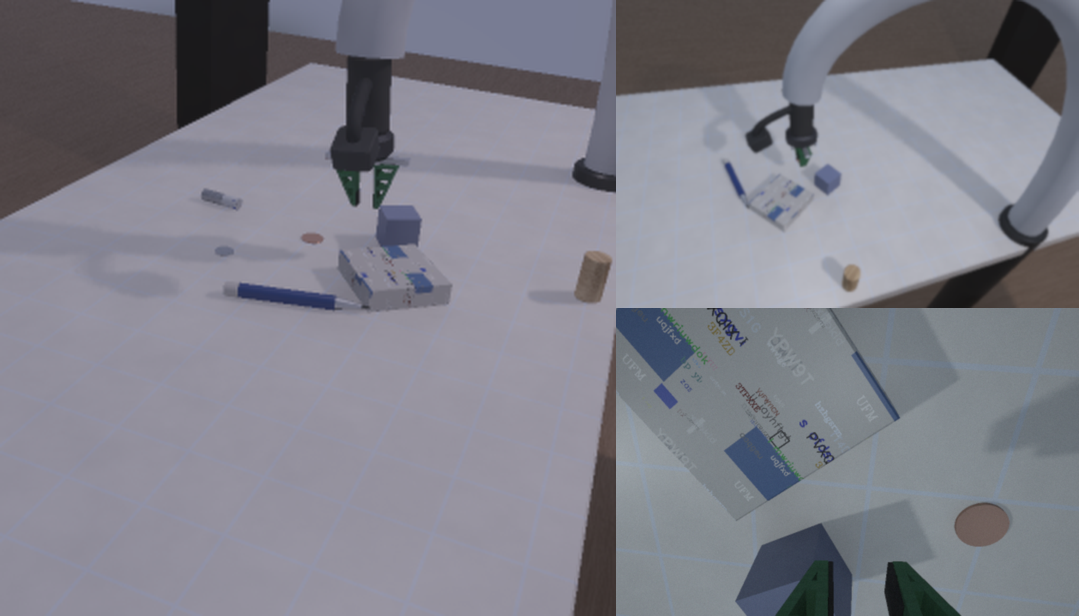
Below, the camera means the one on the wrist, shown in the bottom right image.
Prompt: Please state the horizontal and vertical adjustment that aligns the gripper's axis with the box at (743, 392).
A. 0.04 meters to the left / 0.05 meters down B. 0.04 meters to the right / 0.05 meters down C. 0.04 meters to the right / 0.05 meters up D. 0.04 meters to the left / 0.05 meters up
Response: D

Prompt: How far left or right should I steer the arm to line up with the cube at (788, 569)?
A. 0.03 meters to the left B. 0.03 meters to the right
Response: A

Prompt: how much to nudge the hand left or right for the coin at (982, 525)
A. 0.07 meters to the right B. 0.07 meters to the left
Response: A

